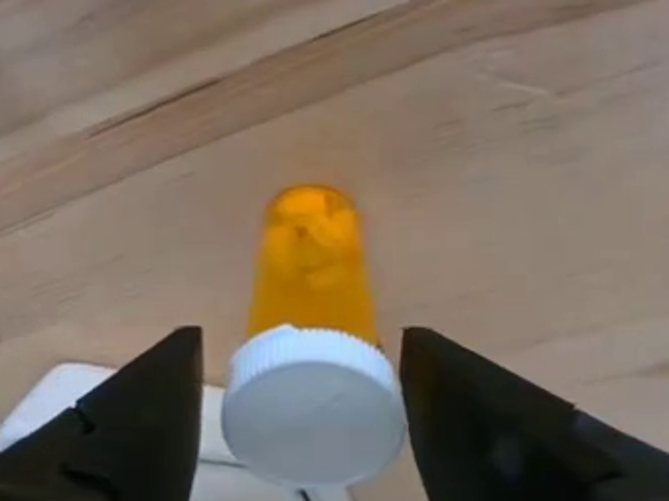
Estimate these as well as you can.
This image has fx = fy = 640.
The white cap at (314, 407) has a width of 2.6 centimeters.
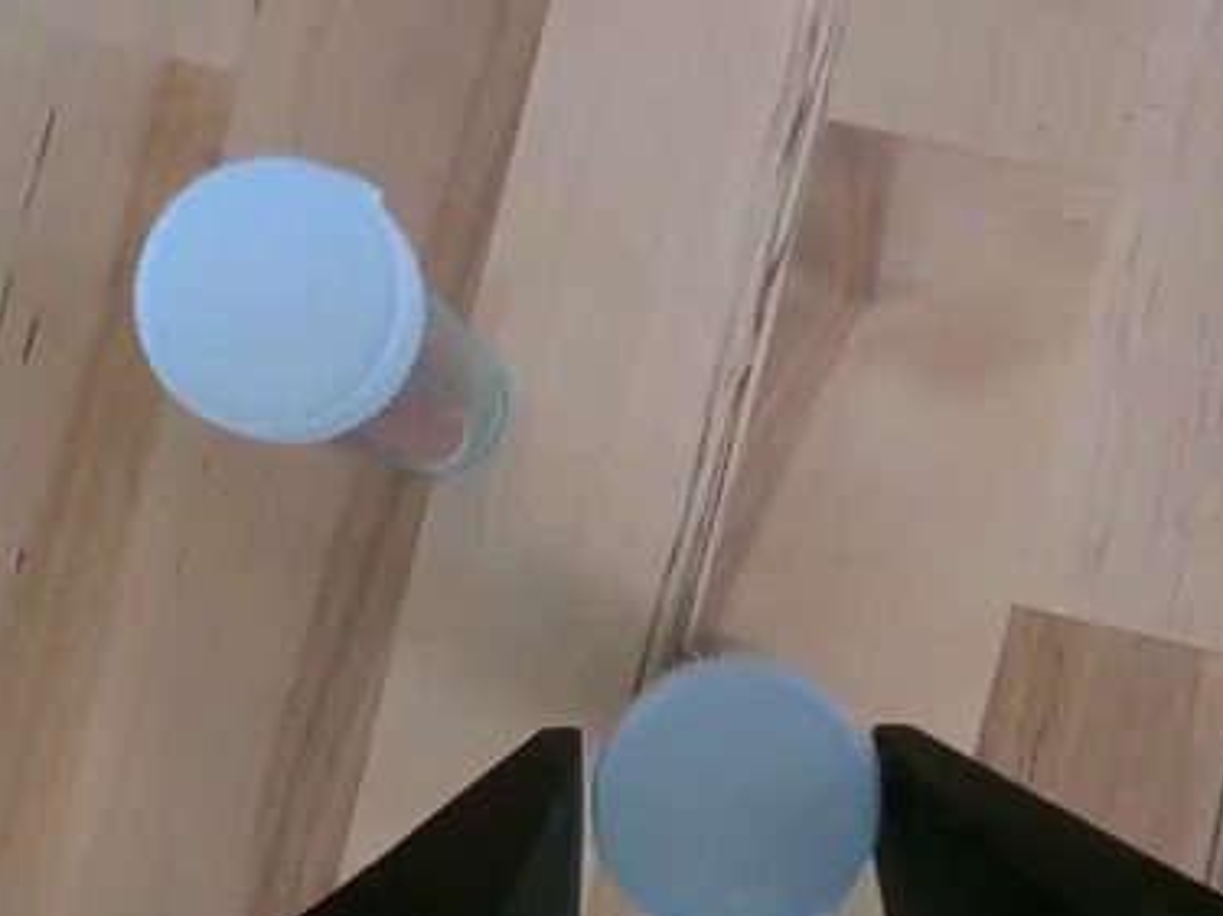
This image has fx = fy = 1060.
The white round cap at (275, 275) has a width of 2.7 centimeters.
